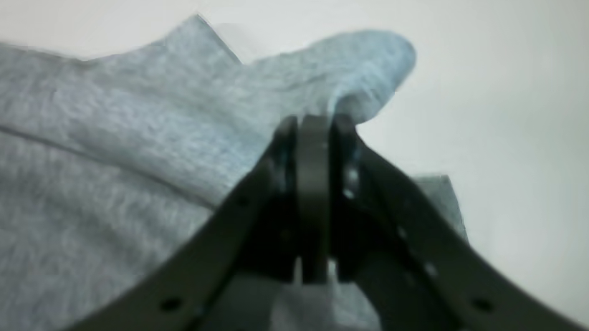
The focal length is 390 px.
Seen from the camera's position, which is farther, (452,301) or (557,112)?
(557,112)

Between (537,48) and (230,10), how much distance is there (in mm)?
195

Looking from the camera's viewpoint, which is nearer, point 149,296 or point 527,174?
point 149,296

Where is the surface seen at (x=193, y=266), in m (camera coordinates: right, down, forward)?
(-0.017, 0.017, 0.069)

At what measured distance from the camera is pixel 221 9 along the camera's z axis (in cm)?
24.8

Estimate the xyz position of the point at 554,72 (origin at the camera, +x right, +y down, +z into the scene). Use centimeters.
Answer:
(16.6, -6.0, 23.1)

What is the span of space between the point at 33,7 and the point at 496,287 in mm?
285

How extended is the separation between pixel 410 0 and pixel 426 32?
0.076ft

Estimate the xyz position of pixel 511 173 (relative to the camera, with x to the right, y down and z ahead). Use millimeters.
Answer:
(137, 5, 231)

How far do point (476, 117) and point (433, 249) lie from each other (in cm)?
19.9

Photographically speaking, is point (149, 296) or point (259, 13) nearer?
point (149, 296)

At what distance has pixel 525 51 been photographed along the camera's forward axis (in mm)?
234

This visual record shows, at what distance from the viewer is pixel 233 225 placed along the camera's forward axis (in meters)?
0.08

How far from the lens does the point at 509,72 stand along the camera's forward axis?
23.5 centimetres

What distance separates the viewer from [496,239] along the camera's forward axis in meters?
0.23

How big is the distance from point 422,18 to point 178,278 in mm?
231

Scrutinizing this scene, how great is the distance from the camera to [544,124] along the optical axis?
0.755 feet

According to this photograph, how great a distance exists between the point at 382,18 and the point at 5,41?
21.9cm

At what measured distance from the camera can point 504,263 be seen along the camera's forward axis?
222mm

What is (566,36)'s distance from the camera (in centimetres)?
23.1

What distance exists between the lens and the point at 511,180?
230 mm
